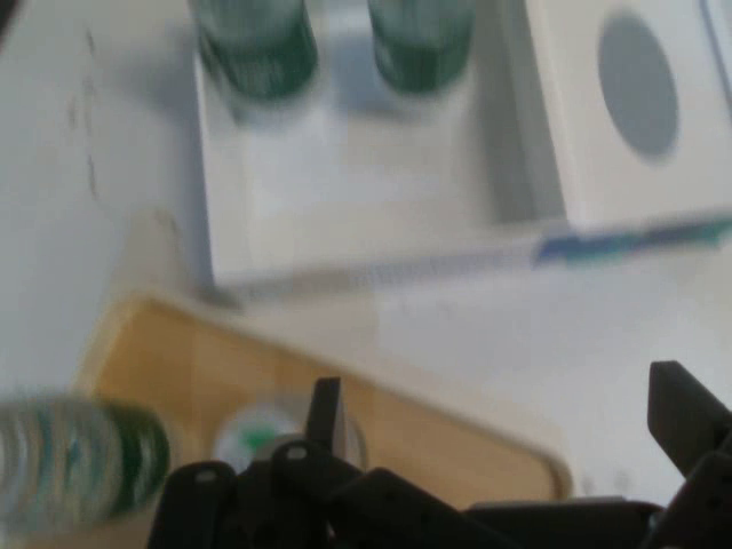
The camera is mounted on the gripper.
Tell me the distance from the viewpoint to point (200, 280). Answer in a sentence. The estimated depth of point (200, 280) from the camera is 45.5 cm.
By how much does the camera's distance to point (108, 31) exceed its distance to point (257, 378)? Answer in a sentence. The range offset of point (108, 31) beyond point (257, 378) is 6.8 cm.
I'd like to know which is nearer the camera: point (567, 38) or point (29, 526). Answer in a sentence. Of point (29, 526) and point (567, 38), the one nearer the lens is point (29, 526).
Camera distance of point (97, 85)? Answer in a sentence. Point (97, 85) is at a depth of 49.3 cm.
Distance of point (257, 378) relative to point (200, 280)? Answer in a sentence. Point (200, 280) and point (257, 378) sit about 7.6 cm from each other.
